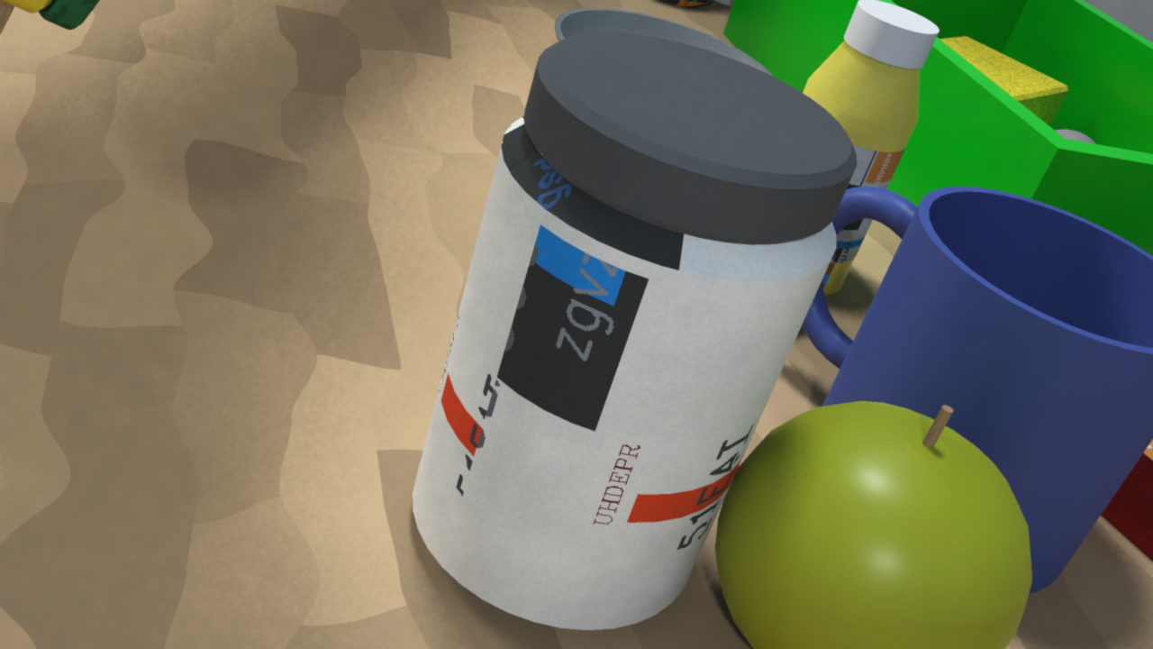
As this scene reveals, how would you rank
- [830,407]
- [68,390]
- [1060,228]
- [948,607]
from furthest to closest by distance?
[1060,228], [68,390], [830,407], [948,607]

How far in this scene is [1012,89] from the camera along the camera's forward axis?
621 mm

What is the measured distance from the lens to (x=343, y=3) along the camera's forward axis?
22.45 inches

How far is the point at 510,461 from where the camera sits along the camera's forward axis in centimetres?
24.1

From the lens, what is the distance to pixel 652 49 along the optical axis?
0.810 ft

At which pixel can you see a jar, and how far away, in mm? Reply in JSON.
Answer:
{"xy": [623, 324], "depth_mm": 217}

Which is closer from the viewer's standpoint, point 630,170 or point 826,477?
point 630,170

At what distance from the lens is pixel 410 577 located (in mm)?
268

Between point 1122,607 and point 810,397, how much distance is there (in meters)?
0.11

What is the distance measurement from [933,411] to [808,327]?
7.8cm

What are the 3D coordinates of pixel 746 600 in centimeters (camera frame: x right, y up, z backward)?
(3.7, -6.1, -25.3)

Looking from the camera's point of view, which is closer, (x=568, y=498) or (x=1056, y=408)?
(x=568, y=498)

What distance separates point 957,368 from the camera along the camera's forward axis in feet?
0.96

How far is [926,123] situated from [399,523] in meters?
0.33

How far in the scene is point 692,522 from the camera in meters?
0.25

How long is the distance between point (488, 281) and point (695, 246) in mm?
46

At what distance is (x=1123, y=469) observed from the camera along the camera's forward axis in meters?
0.30

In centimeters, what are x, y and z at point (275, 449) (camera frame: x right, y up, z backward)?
(-7.6, -3.2, -29.2)
